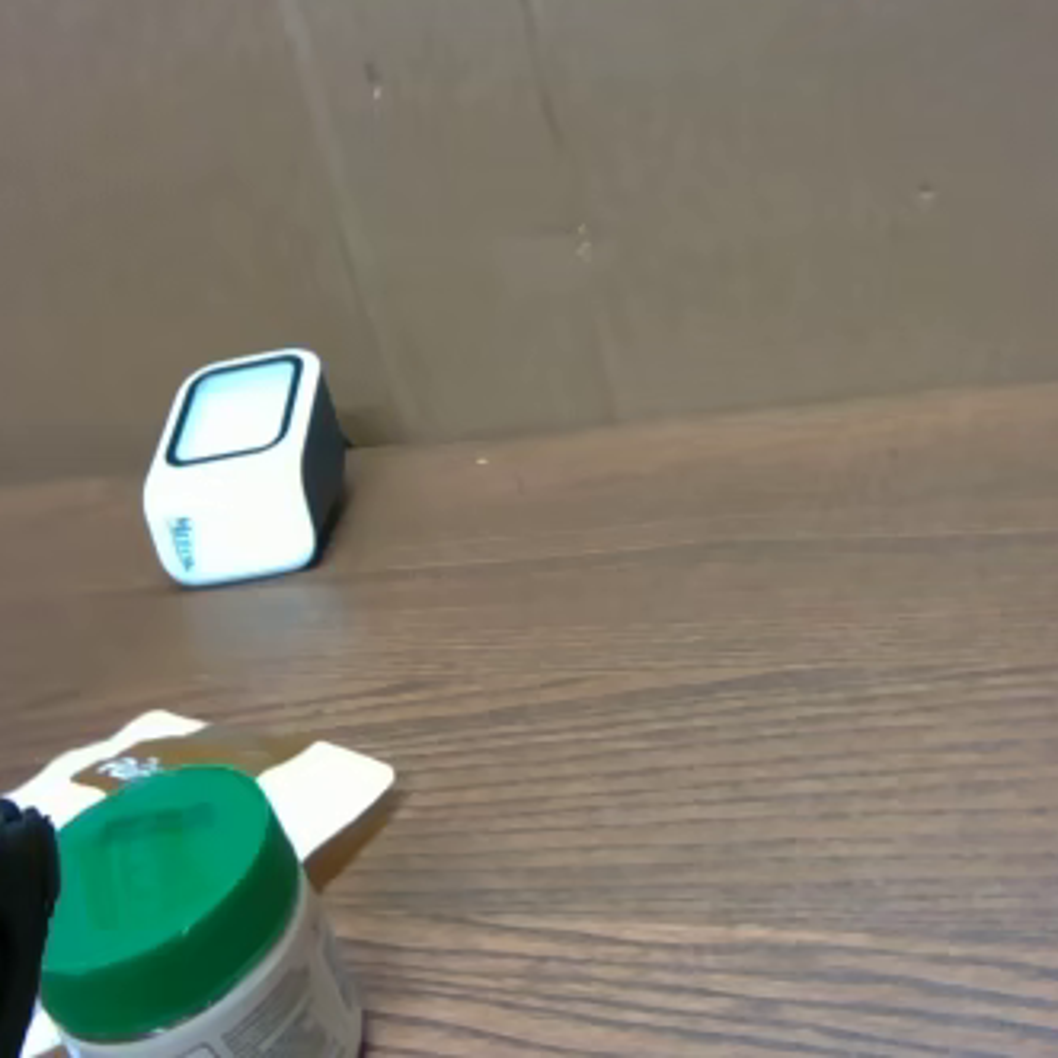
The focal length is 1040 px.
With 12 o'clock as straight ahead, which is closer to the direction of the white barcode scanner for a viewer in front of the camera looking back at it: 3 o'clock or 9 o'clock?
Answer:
3 o'clock
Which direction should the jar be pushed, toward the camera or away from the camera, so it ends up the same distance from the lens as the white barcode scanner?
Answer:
away from the camera
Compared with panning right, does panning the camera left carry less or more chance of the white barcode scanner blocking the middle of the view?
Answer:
more
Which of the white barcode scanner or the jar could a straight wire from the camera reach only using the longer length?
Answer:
the white barcode scanner
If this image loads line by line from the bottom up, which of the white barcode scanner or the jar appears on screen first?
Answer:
the jar
